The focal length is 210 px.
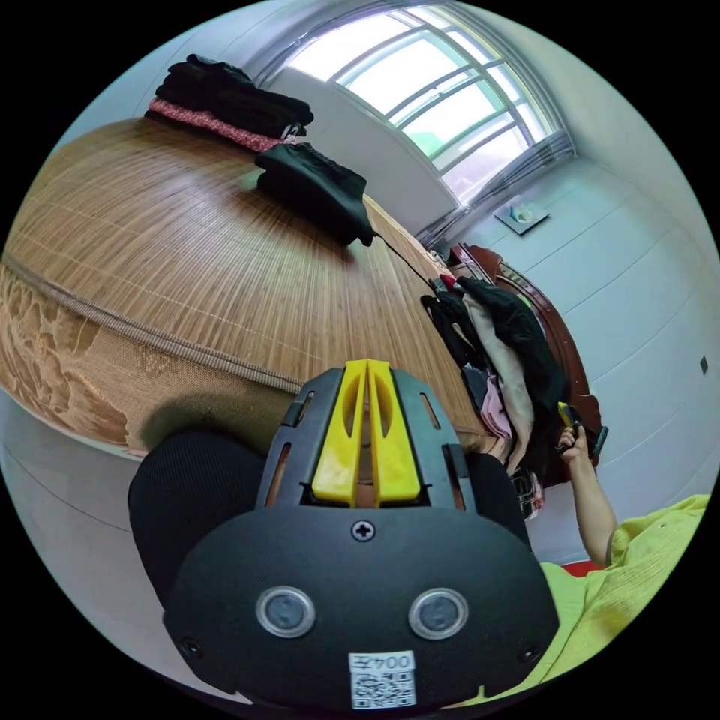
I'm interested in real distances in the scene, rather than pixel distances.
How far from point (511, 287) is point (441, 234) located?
6.004 feet

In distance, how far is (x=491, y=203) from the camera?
2836mm

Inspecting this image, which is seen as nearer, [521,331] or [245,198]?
[245,198]

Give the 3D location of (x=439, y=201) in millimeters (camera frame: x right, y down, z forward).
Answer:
(1413, -2994, 2967)

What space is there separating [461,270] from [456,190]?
1.771m

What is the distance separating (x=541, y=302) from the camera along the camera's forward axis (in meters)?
2.043

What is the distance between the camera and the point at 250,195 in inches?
17.70

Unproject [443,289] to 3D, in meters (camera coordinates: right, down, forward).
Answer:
(0.650, -0.620, 1.538)

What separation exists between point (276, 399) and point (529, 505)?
2033 mm

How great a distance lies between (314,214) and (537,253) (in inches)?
138.10

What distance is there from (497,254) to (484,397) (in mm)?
3198

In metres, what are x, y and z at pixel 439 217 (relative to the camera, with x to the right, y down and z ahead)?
(1.475, -2.815, 3.243)

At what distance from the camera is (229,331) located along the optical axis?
0.987 ft

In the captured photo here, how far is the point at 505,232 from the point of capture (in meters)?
2.743

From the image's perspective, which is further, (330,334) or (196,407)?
(330,334)

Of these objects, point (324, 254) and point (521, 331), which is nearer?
point (324, 254)

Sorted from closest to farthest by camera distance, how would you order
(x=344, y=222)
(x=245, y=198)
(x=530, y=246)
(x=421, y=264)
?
(x=245, y=198) < (x=344, y=222) < (x=421, y=264) < (x=530, y=246)

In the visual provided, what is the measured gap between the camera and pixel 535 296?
2116mm

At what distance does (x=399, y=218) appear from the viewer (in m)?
3.215

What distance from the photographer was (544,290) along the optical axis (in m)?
2.130

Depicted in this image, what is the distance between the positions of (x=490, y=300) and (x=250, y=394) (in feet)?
4.526

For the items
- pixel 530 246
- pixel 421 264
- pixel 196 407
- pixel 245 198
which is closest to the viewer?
pixel 196 407

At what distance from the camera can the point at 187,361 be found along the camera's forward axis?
0.245m
